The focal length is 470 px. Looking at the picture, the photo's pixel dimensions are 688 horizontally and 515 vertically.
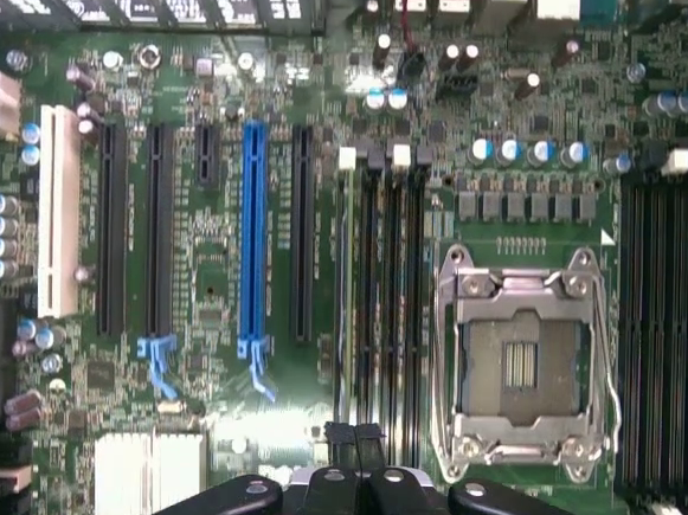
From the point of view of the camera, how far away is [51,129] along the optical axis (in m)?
0.18

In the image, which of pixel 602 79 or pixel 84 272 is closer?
pixel 84 272

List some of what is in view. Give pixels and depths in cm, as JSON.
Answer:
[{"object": "board", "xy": [213, 295], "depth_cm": 20.1}]

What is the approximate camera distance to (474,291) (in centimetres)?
19.8

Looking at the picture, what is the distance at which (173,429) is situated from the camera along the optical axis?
199mm

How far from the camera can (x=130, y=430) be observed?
19.8 centimetres

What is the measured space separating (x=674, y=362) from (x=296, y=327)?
166mm

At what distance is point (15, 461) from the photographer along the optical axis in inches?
7.53

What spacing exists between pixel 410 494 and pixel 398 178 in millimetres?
131

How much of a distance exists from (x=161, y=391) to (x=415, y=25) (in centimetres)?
19.3

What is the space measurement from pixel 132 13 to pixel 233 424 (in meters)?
0.18

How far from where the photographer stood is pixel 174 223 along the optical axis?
0.658 ft

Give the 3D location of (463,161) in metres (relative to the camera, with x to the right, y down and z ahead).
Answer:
(0.052, -0.042, 0.206)

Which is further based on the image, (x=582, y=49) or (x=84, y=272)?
(x=582, y=49)

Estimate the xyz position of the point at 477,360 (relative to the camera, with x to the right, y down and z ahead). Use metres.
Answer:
(0.058, 0.044, 0.202)

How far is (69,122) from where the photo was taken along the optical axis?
18.9 cm

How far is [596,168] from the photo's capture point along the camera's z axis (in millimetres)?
208
